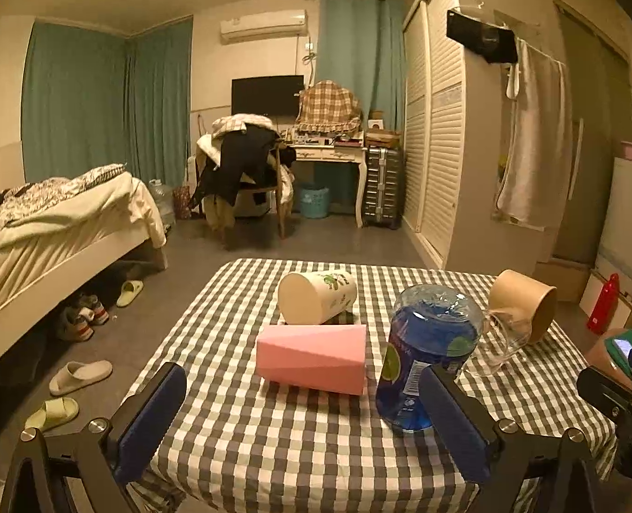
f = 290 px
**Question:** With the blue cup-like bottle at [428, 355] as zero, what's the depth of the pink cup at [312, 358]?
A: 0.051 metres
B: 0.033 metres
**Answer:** A

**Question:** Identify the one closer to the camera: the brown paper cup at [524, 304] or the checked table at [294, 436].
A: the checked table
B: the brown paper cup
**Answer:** A

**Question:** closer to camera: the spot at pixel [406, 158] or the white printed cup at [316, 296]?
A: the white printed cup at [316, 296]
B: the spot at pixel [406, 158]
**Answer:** A

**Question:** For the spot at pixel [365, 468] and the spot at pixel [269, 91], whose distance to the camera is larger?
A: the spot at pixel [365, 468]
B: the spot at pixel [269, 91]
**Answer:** B

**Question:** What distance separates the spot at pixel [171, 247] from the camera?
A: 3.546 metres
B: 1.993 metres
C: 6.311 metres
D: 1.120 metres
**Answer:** B

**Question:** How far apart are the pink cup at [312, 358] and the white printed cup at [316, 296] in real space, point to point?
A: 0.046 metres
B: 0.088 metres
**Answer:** B

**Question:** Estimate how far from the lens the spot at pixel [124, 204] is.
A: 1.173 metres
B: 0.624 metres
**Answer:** A

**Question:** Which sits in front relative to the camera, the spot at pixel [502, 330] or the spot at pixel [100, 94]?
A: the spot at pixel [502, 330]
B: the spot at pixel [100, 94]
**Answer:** A

